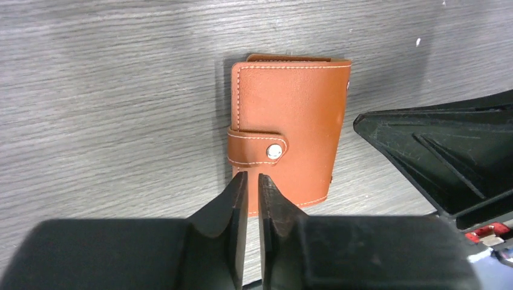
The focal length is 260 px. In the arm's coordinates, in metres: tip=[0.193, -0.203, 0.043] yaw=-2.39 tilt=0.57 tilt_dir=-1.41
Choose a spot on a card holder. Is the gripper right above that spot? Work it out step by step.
Card holder: pixel (289, 89)
Spot straight below the gripper: (244, 167)
Gap right in the image: about 0.027 m
Gap up in the image: about 0.047 m
Image right, in the arm's axes = (cos(yaw), sin(yaw)) = (cos(-2.39), sin(-2.39)) = (-0.731, -0.683)
Image up, in the arm's axes = (-sin(yaw), cos(yaw)) = (0.683, -0.731)
Move = gap right * image right + gap up * image up = 0.027 * (-0.731, -0.683) + 0.047 * (0.683, -0.731) = (0.012, -0.053) m
Target = tip + move = (0.193, -0.203) + (0.012, -0.053) = (0.205, -0.256) m
Distance to move = sqrt(0.012^2 + (-0.053)^2) = 0.054 m
Lined up (within 0.02 m)? 0.054 >= 0.02, so no
